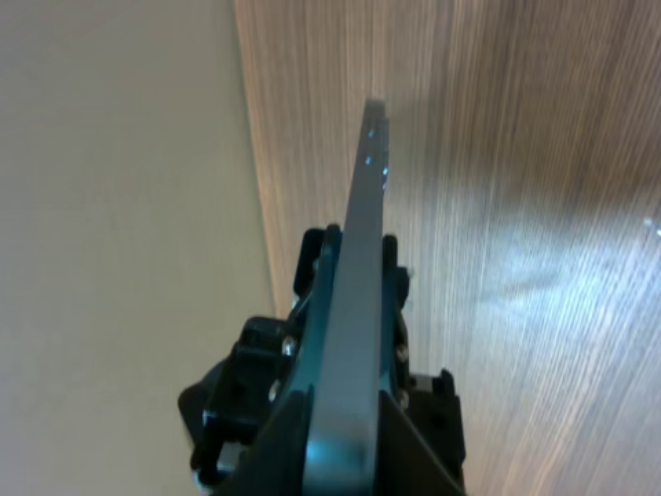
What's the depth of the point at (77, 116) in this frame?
approximately 14.5 in
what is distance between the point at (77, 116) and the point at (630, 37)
approximately 15.4 in
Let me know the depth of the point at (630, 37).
approximately 9.0 in
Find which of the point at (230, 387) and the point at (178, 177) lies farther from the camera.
the point at (178, 177)
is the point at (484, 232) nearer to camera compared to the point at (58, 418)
yes
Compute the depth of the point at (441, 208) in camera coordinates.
approximately 14.3 in
